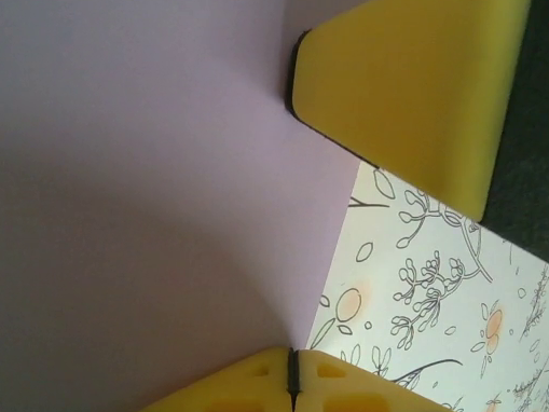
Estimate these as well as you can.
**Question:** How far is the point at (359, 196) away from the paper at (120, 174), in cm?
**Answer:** 5.6 cm

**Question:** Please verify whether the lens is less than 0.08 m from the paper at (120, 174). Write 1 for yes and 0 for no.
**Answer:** 1

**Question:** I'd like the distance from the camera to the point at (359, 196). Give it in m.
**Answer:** 0.099 m

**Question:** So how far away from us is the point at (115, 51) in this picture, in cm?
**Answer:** 6.1 cm

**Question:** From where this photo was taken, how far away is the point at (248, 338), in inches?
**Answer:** 3.4 in

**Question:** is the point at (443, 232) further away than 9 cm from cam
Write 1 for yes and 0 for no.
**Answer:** 1

